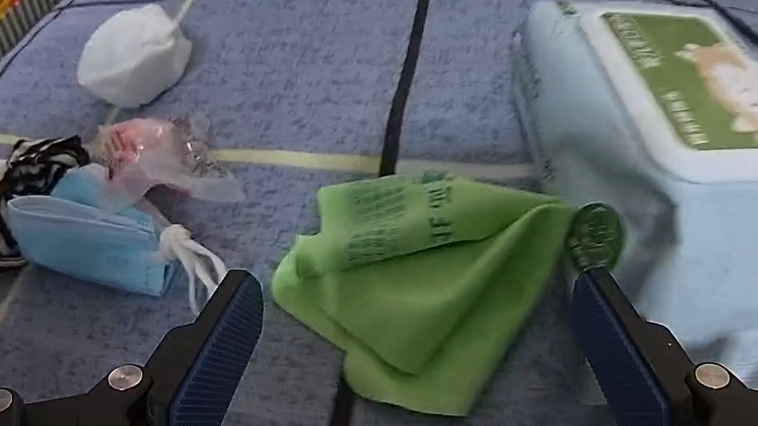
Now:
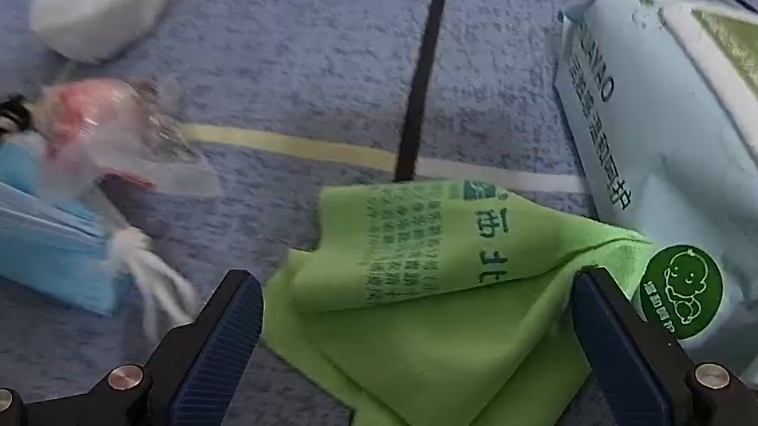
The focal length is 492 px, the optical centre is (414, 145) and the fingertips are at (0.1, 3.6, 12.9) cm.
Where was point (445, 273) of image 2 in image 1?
[404, 237]
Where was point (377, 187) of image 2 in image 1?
[360, 182]
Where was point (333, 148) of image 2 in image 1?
[330, 159]
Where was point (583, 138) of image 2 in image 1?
[530, 132]
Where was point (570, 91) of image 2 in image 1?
[520, 95]
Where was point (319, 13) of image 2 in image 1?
[318, 52]
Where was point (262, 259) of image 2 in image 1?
[276, 245]
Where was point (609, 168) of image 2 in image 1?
[541, 151]
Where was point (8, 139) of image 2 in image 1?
[71, 172]
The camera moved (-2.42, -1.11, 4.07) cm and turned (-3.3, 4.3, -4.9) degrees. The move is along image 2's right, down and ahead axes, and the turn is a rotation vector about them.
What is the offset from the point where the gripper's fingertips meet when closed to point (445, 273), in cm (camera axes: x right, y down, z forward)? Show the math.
In image 1: (404, 237)
Lens distortion: small
Corrected for the turn = (404, 237) rotated by (3.3, -4.3, 4.9) degrees = (361, 206)
Parallax in x = 361 - 445 = -84 px
Pixels from centre = 361 - 414 = -53 px
Depth = (focal length × move right - pixels from centre × move ahead) / parallax = (492 × (-2.42) - (-53) × 4.07) / (-84) = (-1190.64 - (-215.71)) / (-84) = -974.93 / (-84) = 11.6 cm
Right of the camera = (x - centre x) × depth / focal length = (445 - 414) × 11.6 / 492 = 0.7 cm
Down from the camera = (y - centre y) × depth / focal length = (273 - 145) × 11.6 / 492 = 3.0 cm
Offset = (right, down, depth) - fingertips = (0.7, 3.0, 11.6) - (0.1, 3.6, 12.9) = (0.6, -0.6, -1.3) cm
Would closing now pinch that exact spot? yes
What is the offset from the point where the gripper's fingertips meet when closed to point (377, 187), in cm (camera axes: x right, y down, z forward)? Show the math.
In image 1: (360, 182)
Lens distortion: small
Corrected for the turn = (360, 182) rotated by (3.3, -4.3, 4.9) degrees = (321, 147)
Parallax in x = 321 - 377 = -56 px
Pixels from centre = 321 - 414 = -93 px
Depth = (focal length × move right - pixels from centre × move ahead) / parallax = (492 × (-2.42) - (-93) × 4.07) / (-56) = (-1190.64 - (-378.51)) / (-56) = -812.13 / (-56) = 14.5 cm
Right of the camera = (x - centre x) × depth / focal length = (377 - 414) × 14.5 / 492 = -1.1 cm
Down from the camera = (y - centre y) × depth / focal length = (187 - 145) × 14.5 / 492 = 1.2 cm
Offset = (right, down, depth) - fingertips = (-1.1, 1.2, 14.5) - (0.1, 3.6, 12.9) = (-1.2, -2.4, 1.6) cm
Would closing now pinch that exact spot? no
